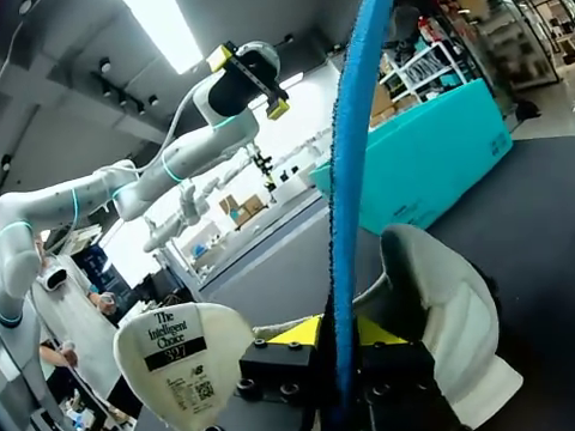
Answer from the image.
Which is nearer to us in this shot, the point at (495, 44) or the insole at pixel (352, 146)? Reply in plain English.

The insole at pixel (352, 146), it seems.

Is the point at (459, 48) located more distant from the camera compared to the point at (234, 307)?

yes

From where the camera is, is the point at (169, 171) the more distant one compared to the point at (507, 114)?

no

Does the point at (173, 84) appear closer to the camera than the point at (283, 220) in this picture?

no

